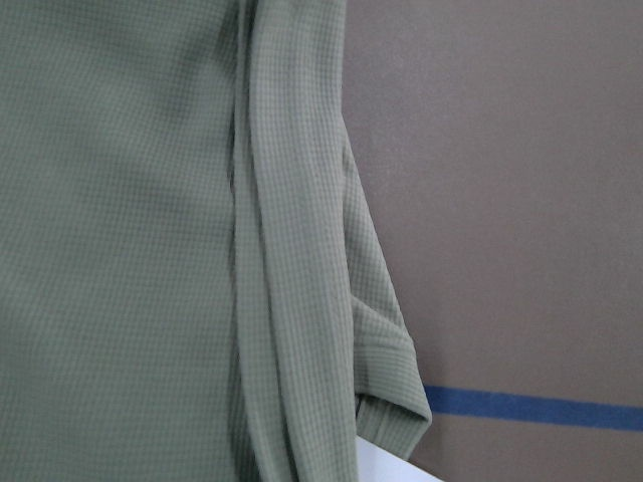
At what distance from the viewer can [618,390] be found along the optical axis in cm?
19.5

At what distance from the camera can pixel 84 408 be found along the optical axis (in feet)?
0.485

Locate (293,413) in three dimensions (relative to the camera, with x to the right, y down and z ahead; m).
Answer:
(-0.010, 0.060, 0.159)

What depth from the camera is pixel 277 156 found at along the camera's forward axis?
17.8cm

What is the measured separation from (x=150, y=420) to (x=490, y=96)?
0.192 metres

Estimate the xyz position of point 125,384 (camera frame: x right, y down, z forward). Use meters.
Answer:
(-0.065, 0.048, 0.153)

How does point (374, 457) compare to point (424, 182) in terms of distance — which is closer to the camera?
point (374, 457)

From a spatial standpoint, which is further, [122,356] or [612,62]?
[612,62]

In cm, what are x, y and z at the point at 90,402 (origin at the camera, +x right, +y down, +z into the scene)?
(-7.4, 5.2, 14.8)

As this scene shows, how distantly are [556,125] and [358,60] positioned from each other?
0.098 metres

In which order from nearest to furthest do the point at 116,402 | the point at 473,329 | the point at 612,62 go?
1. the point at 116,402
2. the point at 473,329
3. the point at 612,62

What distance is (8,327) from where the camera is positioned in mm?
151

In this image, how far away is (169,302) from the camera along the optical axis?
165 millimetres

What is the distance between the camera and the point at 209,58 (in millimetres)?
188

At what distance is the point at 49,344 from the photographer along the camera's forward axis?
0.151 metres

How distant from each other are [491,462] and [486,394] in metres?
0.025

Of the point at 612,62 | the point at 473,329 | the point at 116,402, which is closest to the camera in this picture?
the point at 116,402

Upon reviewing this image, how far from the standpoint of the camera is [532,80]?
0.718 ft

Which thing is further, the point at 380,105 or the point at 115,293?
the point at 380,105

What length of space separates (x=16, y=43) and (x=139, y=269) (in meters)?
0.098

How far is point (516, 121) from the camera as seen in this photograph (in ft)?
0.697

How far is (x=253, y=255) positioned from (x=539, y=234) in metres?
0.124

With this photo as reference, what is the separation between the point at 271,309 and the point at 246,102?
0.082 meters
